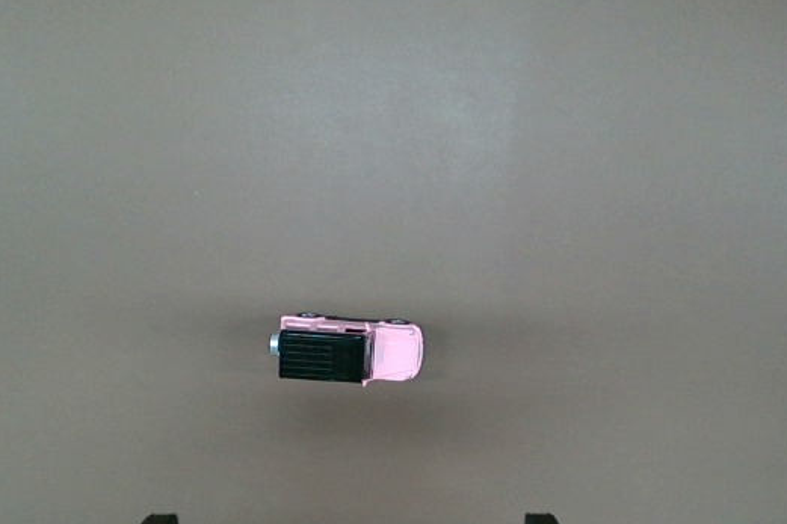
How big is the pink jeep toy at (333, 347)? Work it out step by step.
Actual size: about 12.9 cm
Edge pixels: (270, 343), (422, 354)
Apparent size = sqrt((422 - 270)^2 + (354 - 343)^2) = 152 px
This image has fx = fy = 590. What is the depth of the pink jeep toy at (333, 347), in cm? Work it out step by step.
Depth = focal length * actual size / apparent size = 590 * 12.9 / 152 = 50.1 cm
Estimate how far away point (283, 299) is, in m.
0.534
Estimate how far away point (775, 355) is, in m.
0.540
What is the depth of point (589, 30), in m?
0.493
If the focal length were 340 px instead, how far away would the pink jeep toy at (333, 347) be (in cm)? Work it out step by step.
Depth = focal length * actual size / apparent size = 340 * 12.9 / 152 = 28.9 cm
